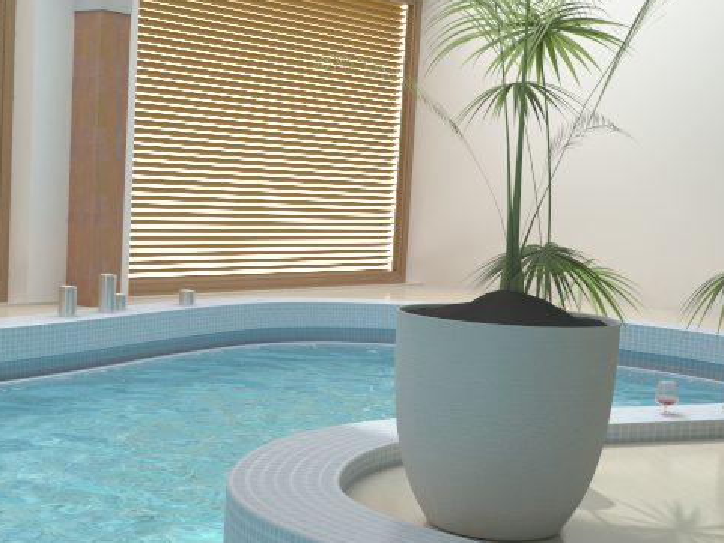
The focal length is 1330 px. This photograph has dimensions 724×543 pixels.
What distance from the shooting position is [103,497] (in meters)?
5.15

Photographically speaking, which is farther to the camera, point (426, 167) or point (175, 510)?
point (426, 167)

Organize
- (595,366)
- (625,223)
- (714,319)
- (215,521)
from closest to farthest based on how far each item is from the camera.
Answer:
(595,366) → (215,521) → (714,319) → (625,223)

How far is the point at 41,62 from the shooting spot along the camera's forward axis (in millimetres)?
9689

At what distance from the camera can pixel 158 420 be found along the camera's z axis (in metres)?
6.86

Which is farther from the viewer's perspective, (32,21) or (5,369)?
(32,21)

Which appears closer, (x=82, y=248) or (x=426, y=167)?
(x=82, y=248)

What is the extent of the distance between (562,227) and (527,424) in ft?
31.4

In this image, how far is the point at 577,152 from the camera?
42.8 ft

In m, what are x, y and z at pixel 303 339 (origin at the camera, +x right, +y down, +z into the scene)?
(-0.47, 0.54, 10.64)

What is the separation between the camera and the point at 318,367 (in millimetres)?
9205

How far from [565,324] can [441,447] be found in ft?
1.63

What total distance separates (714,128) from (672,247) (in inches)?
44.2

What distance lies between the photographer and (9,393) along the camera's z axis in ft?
24.3

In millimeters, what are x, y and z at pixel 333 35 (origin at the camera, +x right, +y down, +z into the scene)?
(-292, -2336, 13356)

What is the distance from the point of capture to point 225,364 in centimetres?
908

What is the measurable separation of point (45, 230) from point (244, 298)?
164 centimetres

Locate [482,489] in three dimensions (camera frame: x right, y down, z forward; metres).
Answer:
(0.34, 0.62, 3.79)

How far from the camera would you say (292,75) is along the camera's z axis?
1279cm

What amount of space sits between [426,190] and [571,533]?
10133 mm

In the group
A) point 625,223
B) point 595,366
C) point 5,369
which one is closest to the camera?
point 595,366

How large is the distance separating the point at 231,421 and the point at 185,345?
2762mm

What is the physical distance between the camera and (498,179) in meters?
13.5
